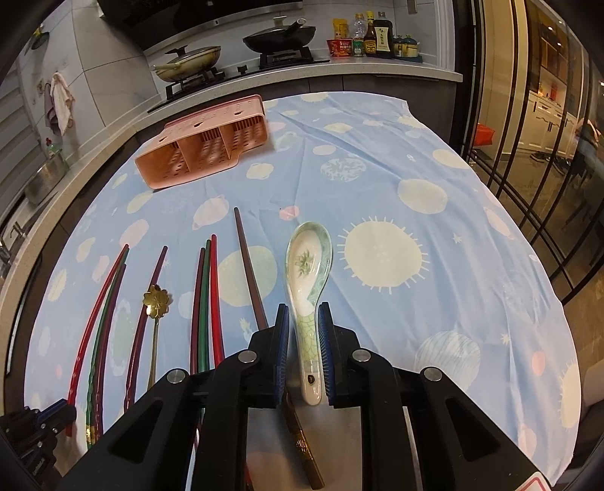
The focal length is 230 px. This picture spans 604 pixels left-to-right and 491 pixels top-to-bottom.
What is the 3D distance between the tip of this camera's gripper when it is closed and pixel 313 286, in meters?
0.03

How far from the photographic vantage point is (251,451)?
0.10 m

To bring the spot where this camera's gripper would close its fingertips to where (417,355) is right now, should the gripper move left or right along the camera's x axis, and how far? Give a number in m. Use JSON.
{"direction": "right", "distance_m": 0.068}

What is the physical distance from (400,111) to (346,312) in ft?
1.41

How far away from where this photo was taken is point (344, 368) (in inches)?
2.96

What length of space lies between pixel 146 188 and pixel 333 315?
0.34 meters

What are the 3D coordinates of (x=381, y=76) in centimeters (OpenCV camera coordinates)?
(28.0, -63.5, 62.8)

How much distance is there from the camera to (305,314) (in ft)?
0.46

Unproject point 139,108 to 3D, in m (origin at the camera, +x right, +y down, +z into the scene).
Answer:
(-0.823, -0.731, 0.791)

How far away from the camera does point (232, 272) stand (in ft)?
0.59

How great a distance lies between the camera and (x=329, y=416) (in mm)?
107

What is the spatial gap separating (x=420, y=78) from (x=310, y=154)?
2.535ft

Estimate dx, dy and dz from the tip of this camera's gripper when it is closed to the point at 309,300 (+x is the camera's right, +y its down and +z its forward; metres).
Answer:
(0.003, -0.007, 0.017)

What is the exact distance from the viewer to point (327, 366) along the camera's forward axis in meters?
0.08

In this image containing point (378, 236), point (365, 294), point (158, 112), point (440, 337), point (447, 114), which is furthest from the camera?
point (447, 114)

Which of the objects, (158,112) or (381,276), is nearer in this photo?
(381,276)

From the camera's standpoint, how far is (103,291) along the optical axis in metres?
0.18

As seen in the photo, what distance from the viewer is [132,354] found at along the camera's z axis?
0.14 metres

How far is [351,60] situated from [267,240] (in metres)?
0.92

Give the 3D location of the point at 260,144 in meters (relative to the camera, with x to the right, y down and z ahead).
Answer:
(-0.063, -0.162, 0.318)

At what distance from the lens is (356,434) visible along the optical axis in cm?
9.8

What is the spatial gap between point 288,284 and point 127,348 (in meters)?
0.15

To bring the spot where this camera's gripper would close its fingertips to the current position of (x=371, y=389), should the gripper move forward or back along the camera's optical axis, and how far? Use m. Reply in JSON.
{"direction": "back", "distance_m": 0.069}

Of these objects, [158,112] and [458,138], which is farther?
[458,138]

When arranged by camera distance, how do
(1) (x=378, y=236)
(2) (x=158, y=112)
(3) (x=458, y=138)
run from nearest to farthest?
(1) (x=378, y=236), (2) (x=158, y=112), (3) (x=458, y=138)

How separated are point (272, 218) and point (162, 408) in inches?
7.12

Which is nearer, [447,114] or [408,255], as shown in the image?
[408,255]
